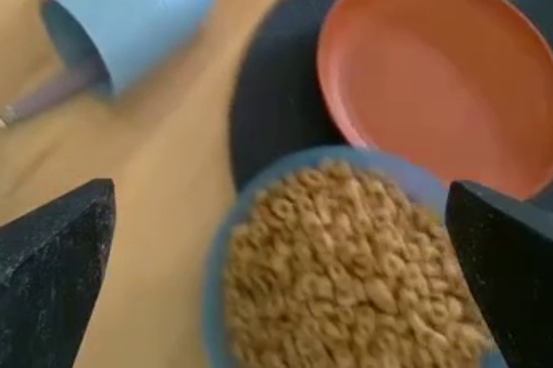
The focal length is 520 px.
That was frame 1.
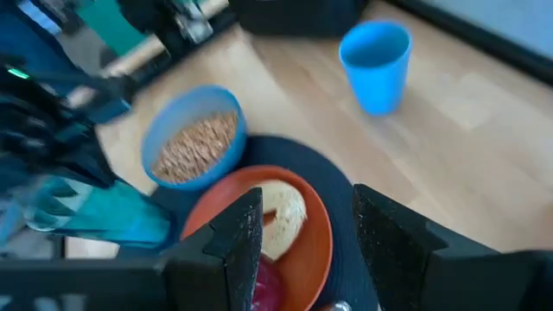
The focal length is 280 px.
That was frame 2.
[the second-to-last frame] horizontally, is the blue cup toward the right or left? left
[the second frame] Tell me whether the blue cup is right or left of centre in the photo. right
